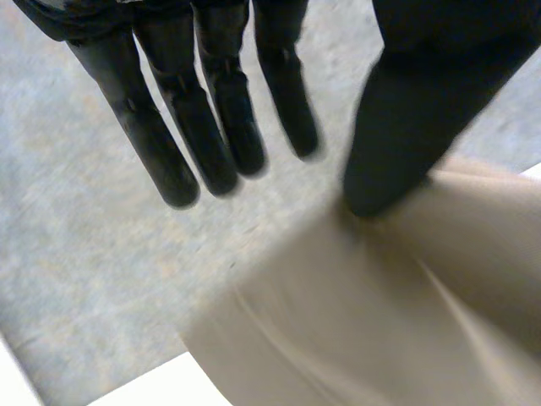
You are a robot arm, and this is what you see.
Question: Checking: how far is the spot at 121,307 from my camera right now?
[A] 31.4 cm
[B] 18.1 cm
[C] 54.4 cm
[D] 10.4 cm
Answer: C

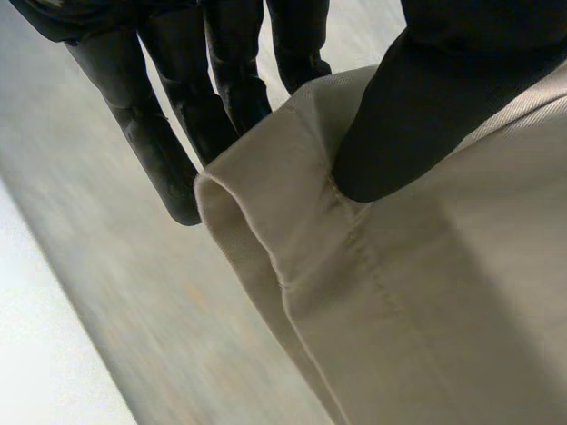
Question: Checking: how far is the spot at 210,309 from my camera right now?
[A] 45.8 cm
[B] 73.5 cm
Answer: B

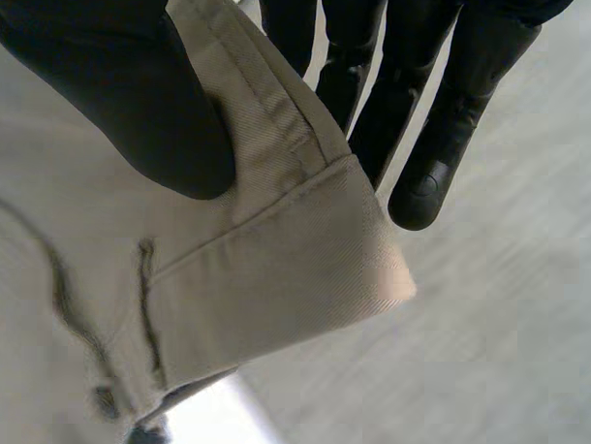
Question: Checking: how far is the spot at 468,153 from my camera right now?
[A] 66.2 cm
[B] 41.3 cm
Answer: A

